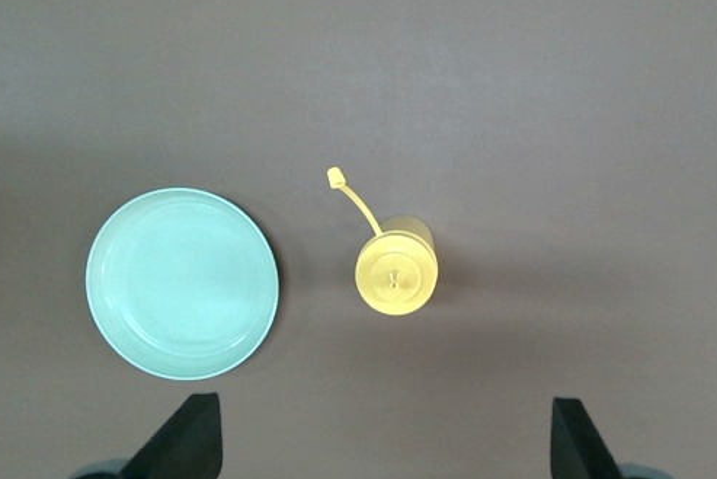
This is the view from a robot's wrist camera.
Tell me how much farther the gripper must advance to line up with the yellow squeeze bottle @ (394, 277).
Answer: Around 250 mm.
